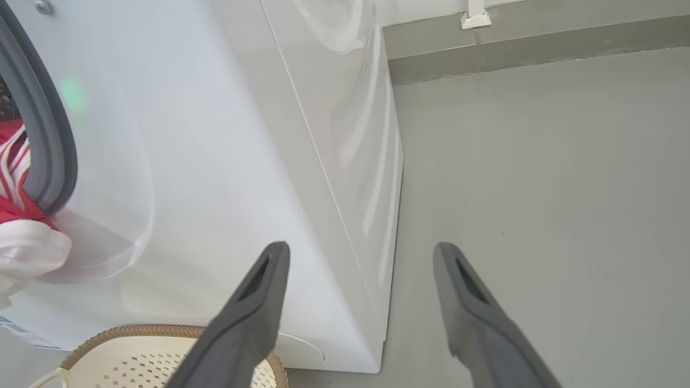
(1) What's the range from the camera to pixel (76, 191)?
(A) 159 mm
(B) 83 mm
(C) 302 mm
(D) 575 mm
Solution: C
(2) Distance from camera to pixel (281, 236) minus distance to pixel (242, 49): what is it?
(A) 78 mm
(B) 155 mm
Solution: A
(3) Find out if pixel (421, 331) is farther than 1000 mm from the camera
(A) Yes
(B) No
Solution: B
